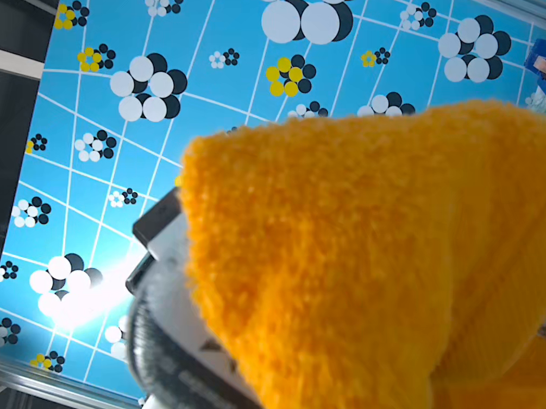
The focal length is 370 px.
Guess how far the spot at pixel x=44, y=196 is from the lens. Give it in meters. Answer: 0.918
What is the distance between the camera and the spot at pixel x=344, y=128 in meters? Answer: 0.064
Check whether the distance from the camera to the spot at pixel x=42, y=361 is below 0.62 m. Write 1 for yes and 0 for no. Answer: 0
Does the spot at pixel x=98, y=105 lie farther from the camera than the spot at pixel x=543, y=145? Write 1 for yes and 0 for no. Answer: 1
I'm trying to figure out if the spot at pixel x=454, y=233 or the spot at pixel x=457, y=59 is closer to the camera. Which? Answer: spot at pixel x=454, y=233
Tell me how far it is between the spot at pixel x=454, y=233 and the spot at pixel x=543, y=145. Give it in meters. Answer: 0.024
